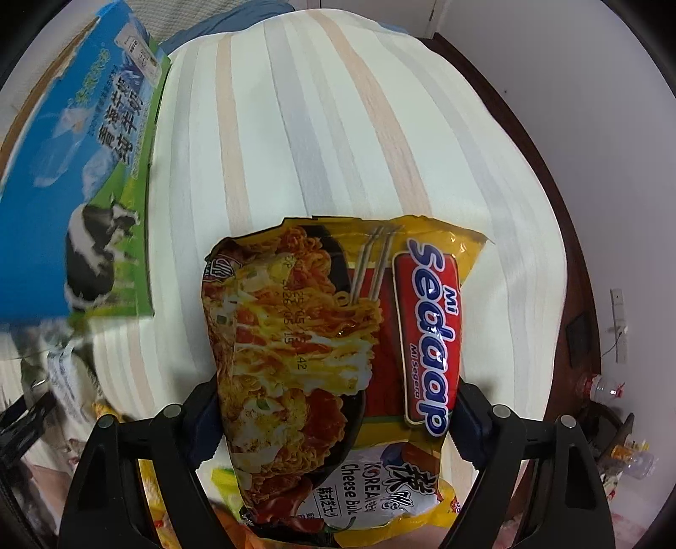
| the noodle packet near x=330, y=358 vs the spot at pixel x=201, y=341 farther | the spot at pixel x=201, y=341 |
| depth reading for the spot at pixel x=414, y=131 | 12.0 cm |
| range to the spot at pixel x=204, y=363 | 12.0 cm |
